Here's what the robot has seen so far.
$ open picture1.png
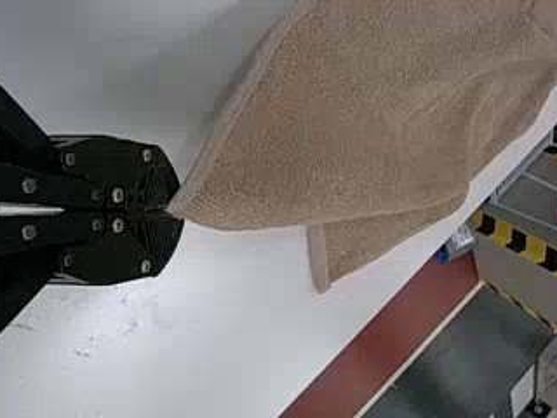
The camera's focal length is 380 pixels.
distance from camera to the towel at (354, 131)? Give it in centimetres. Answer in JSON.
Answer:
{"answer_cm": 29.9}
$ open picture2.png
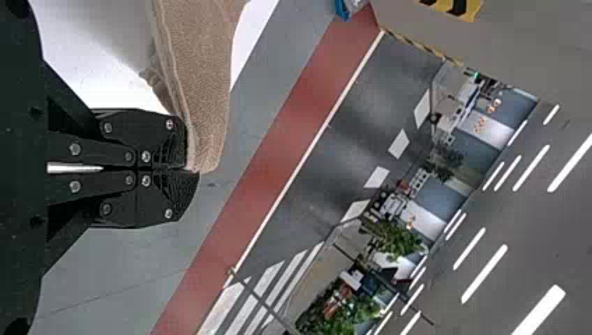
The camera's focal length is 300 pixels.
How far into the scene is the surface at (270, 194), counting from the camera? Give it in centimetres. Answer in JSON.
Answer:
{"answer_cm": 292.2}
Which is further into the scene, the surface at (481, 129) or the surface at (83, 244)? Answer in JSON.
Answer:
{"answer": "surface at (481, 129)"}
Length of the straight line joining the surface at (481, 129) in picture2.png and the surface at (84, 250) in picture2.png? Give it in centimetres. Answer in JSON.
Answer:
{"answer_cm": 1255.8}
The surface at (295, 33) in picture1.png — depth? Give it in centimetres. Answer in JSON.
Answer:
{"answer_cm": 24.7}
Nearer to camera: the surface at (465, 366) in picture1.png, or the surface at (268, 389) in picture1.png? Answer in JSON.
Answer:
{"answer": "surface at (268, 389) in picture1.png"}
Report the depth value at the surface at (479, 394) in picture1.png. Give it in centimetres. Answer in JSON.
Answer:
{"answer_cm": 421.5}
